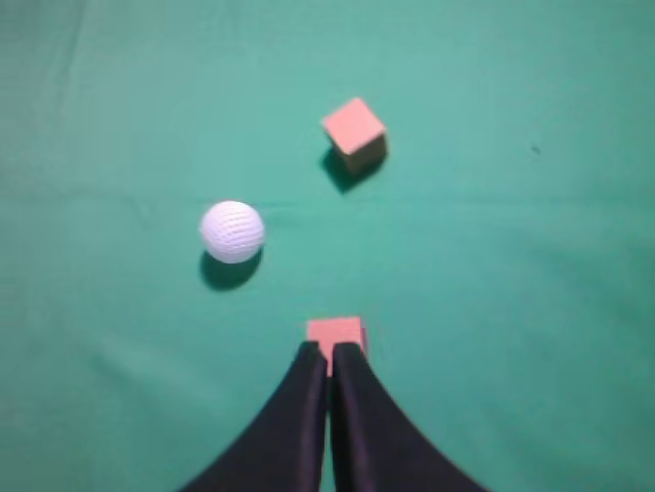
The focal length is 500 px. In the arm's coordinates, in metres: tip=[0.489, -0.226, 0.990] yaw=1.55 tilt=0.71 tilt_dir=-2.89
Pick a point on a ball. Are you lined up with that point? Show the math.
Ball: pixel (232, 231)
Where the gripper would land if it went straight down: (393, 347)
Offset right in the picture ~ -0.094 m
Offset up in the picture ~ 0.071 m
Picture right, in the arm's axes = (cos(yaw), sin(yaw)) = (cos(1.55), sin(1.55)) = (0.021, 1.000)
Picture up, in the arm's axes = (-sin(yaw), cos(yaw)) = (-1.000, 0.021)
Move = offset right * picture right + offset up * picture up = -0.094 * (0.021, 1.000) + 0.071 * (-1.000, 0.021) = (-0.073, -0.093) m
New position = tip + move = (0.489, -0.226) + (-0.073, -0.093) = (0.416, -0.319) m
Distance to move = sqrt((-0.073)**2 + (-0.093)**2) = 0.118 m
Lined up (within 0.02 m)? 0.118 >= 0.02, so no
